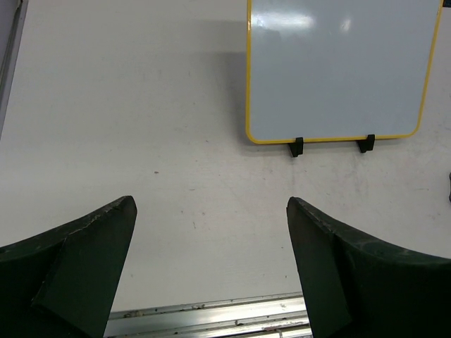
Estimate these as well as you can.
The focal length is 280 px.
measured fingertip distance to the whiteboard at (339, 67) (mm): 432
